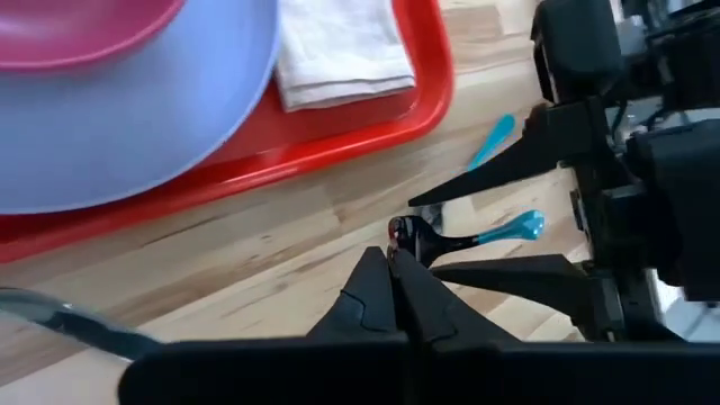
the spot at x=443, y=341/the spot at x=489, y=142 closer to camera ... The spot at x=443, y=341
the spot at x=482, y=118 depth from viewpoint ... 37.7 centimetres
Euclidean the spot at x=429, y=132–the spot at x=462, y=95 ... 8.4 centimetres
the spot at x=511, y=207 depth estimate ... 39.6 centimetres
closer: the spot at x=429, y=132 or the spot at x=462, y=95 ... The spot at x=429, y=132
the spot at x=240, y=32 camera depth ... 23.4 centimetres
